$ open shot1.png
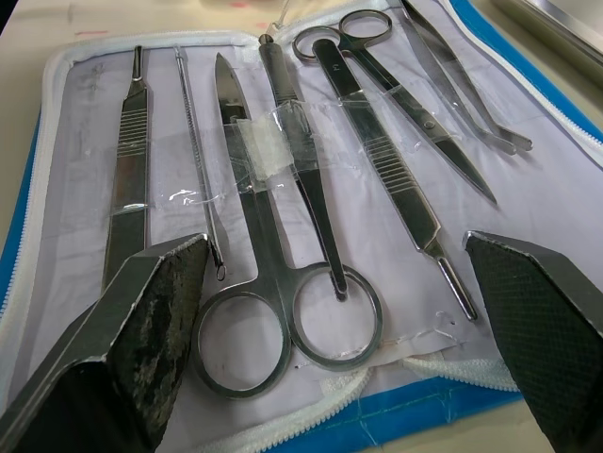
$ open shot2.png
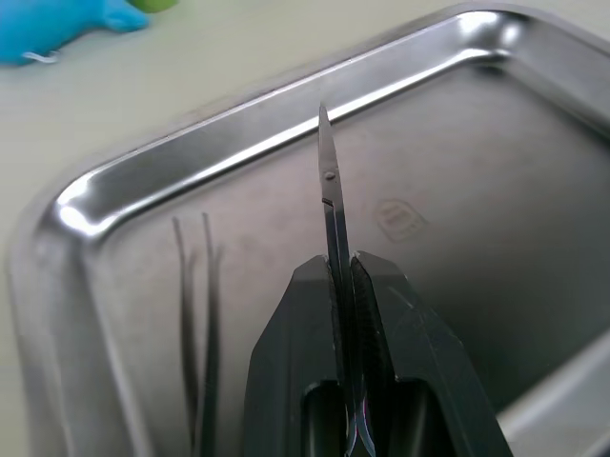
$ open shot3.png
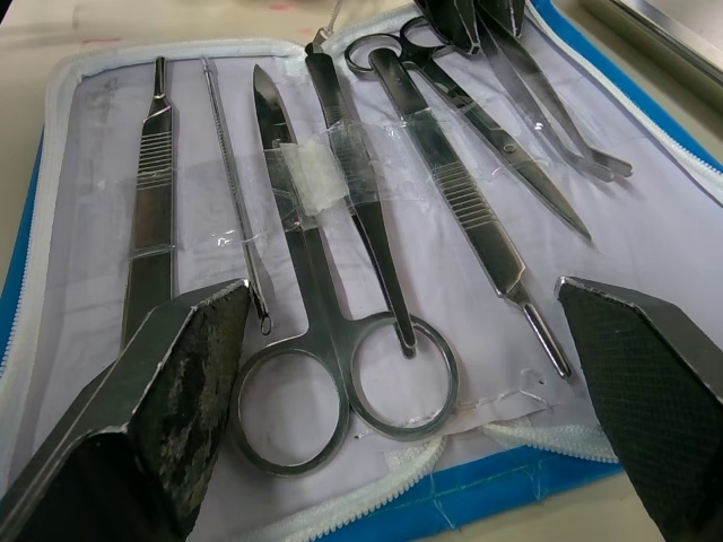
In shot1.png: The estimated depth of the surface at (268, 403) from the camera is 0.08 metres.
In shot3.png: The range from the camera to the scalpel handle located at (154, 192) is 0.12 metres.
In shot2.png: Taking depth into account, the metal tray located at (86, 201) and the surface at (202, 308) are 0.08 metres apart.
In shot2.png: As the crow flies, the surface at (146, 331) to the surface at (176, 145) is 0.10 metres.
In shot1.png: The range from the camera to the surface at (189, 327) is 0.09 metres.
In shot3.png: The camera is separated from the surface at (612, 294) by 0.08 metres.
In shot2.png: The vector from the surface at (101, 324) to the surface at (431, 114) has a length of 0.21 metres.
